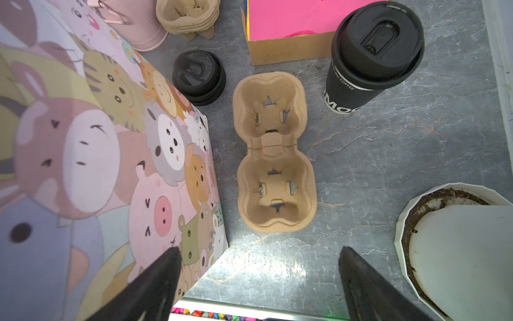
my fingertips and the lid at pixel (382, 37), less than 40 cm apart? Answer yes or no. yes
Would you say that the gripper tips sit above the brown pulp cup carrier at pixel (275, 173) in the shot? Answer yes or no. no
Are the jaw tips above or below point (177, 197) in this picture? below
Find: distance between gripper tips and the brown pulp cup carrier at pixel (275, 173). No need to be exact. 20 cm
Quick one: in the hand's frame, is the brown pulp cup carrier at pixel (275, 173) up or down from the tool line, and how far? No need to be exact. 6 cm down
